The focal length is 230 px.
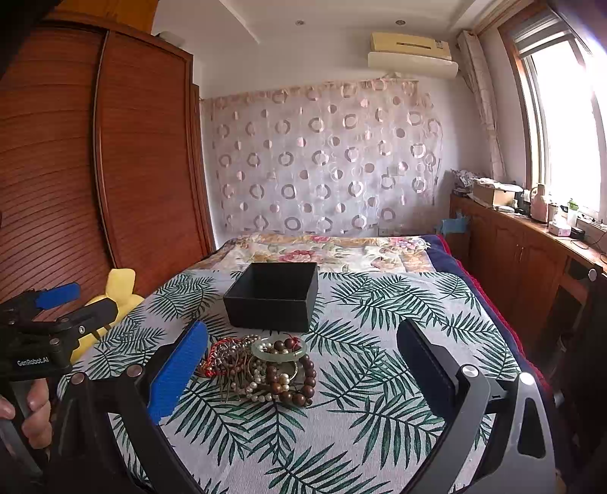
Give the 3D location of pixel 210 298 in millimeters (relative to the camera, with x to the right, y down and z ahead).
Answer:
(-184, 84, 436)

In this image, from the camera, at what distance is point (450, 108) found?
61.80 inches

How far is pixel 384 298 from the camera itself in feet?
1.277

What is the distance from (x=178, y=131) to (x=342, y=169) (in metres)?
1.436

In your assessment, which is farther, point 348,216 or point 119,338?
point 348,216

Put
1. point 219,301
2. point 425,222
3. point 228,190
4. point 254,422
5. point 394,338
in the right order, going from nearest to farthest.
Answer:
point 254,422 < point 394,338 < point 219,301 < point 425,222 < point 228,190

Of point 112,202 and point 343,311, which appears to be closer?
point 343,311

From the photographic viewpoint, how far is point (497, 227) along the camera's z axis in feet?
3.847

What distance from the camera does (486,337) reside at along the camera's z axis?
24.8 centimetres

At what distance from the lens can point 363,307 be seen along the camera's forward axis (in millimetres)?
372

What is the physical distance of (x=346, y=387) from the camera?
0.232 m

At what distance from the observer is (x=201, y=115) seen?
199.6 centimetres

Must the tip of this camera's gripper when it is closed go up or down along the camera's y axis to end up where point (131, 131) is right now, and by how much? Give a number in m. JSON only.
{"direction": "up", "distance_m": 0.619}

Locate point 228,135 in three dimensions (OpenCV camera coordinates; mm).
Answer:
(-747, -1217, 2057)

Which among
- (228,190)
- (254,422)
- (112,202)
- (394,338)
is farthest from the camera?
(228,190)

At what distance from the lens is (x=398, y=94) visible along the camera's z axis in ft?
5.373

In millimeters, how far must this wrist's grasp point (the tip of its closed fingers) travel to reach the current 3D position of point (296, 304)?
183

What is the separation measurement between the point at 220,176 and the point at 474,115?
2707 mm

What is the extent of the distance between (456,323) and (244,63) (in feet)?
8.791

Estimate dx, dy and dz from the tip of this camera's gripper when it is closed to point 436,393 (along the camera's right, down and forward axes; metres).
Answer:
(0.047, 0.013, -0.066)

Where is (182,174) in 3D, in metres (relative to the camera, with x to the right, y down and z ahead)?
(-0.717, -0.491, 1.206)

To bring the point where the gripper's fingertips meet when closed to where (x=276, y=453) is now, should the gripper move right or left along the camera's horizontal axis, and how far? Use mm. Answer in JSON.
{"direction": "left", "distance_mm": 25}

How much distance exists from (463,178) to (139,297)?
2.396 metres

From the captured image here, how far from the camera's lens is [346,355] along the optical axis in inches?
10.96

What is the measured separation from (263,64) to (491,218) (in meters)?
2.442

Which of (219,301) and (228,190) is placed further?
(228,190)

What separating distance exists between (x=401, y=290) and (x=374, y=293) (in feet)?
0.178
